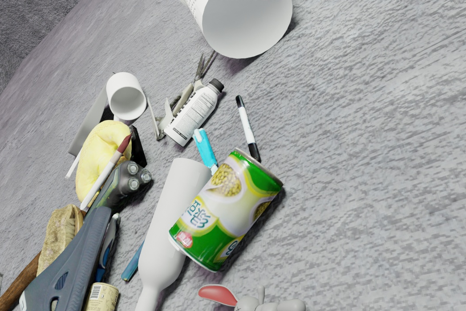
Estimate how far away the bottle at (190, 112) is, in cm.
63.7
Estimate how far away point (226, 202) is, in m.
0.401
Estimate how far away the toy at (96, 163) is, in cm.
75.7
